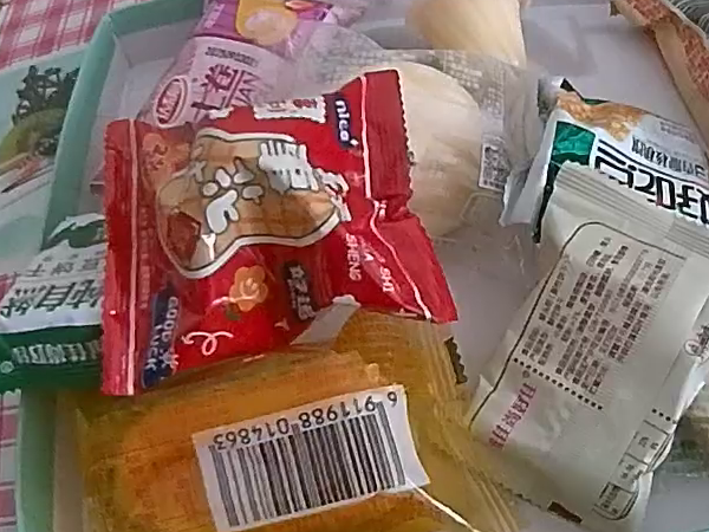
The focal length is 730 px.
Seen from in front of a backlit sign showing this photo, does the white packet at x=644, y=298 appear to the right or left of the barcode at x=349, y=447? Right.
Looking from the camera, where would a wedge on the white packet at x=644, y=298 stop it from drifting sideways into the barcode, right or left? Left.
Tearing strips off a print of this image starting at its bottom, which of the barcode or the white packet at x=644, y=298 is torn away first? The barcode.
